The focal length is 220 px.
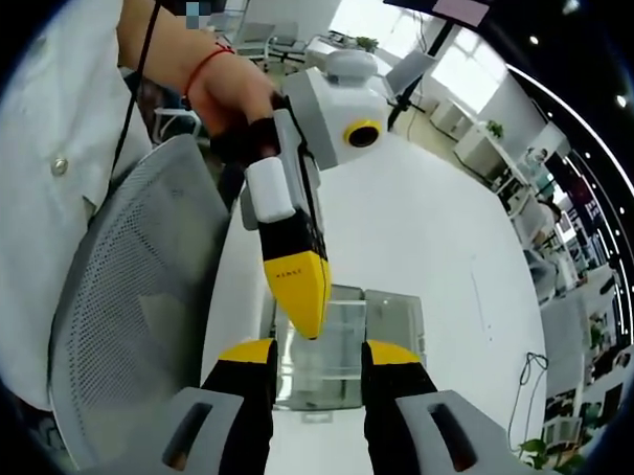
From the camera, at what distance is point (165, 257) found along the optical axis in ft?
0.709

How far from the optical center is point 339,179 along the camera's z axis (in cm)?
46.9

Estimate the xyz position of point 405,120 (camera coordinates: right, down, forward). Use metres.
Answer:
(1.455, -1.947, 3.100)

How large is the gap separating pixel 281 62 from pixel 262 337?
401.9 cm

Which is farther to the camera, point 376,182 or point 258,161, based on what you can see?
point 376,182

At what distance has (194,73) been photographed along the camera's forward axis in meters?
0.122

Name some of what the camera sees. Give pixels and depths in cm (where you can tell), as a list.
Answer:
- grey mesh chair [142, 301]
- box [387, 314]: 30.3 cm

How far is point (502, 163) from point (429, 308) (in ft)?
13.951

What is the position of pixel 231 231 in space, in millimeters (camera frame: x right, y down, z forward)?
(-131, -9, 322)

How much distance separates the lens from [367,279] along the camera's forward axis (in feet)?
1.168

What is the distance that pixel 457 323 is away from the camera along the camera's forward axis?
14.50 inches

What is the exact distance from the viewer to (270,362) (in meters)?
0.081

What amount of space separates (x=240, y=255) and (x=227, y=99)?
0.224 meters

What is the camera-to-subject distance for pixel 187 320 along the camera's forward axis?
0.246m

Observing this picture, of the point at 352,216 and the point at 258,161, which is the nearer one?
the point at 258,161

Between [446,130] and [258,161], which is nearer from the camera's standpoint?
[258,161]

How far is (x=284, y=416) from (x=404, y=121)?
3813mm

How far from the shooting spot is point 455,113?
3.306m
